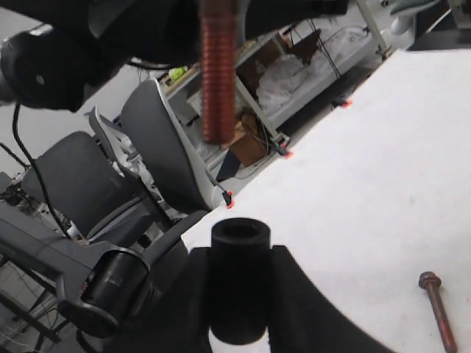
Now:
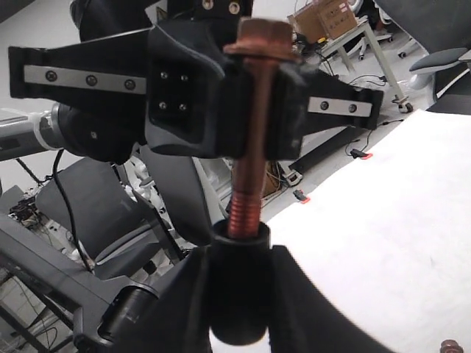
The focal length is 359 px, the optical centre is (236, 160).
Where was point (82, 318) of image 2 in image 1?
[63, 285]
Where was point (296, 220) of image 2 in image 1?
[279, 176]
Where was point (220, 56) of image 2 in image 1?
moved
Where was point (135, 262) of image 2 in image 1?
[128, 236]
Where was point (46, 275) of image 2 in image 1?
[24, 246]
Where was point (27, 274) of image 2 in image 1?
[6, 247]
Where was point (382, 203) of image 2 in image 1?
[361, 150]
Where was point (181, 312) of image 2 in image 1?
on the gripper
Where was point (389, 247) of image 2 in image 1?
[369, 192]
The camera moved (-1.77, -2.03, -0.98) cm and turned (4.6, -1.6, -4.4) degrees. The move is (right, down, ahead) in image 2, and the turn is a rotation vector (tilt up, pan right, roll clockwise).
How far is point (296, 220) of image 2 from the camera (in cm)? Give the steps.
Same point in image 1: (279, 176)
Lens distortion: small
Without the rotation = (279, 176) rotated by (-4.6, 1.6, 4.4) degrees = (287, 209)
Disparity in y = 209 − 220 = -11 px
Pixels from centre = 209 − 160 = 49 px
Depth = (focal length × move down − pixels from centre × move ahead) ÷ disparity = (359 × (-2.03) − 49 × (-0.98)) ÷ (-11) = (-728.77 − (-48.02)) ÷ (-11) = -680.75 ÷ (-11) = 61.9 cm
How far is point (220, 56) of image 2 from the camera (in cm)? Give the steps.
Same point in image 1: it moved, so can't triangulate
Depth by eye ≈ 9.2 cm
